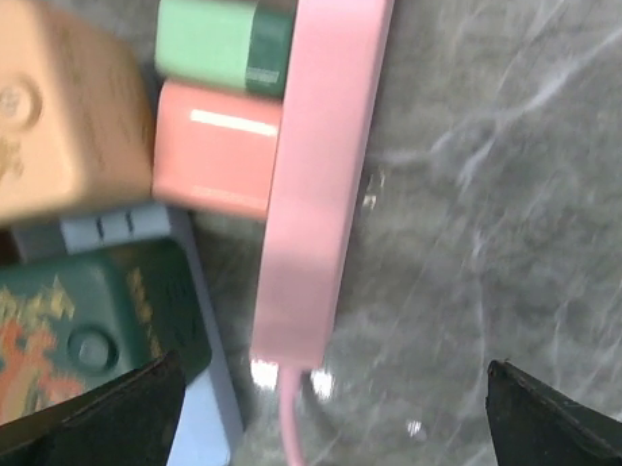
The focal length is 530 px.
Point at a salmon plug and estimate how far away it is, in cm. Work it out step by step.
Pixel: (215, 149)
Edges: (156, 139), (273, 160)
Size in the image = sqrt((273 - 156)**2 + (160 - 139)**2) = 119 px
True size ~ 4.1 cm
Depth = focal length * true size / size in the image = 530 * 4.1 / 119 = 18.3 cm
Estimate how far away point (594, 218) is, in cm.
21.9
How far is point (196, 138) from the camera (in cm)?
17.8
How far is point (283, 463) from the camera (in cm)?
25.4
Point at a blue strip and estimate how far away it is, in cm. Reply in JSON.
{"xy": [202, 412], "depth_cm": 22.1}
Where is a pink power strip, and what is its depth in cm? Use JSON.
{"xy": [330, 169], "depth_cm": 17.6}
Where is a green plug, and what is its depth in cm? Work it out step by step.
Pixel: (225, 41)
Edges: (157, 31), (287, 54)
Size in the image = sqrt((287 - 157)**2 + (54 - 31)**2) = 132 px
True size ~ 4.4 cm
Depth = focal length * true size / size in the image = 530 * 4.4 / 132 = 17.7 cm
